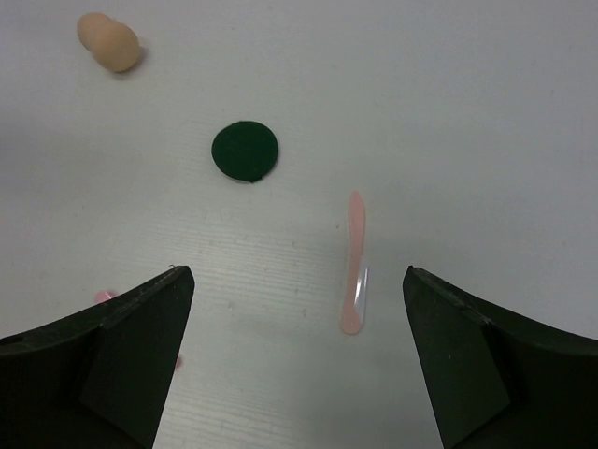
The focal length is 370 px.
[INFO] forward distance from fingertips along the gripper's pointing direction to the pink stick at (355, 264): 7.3 centimeters.
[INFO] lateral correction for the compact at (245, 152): 4.1 centimeters to the left.
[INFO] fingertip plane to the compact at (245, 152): 14.9 centimeters.
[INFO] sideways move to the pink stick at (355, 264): 4.3 centimeters to the right.
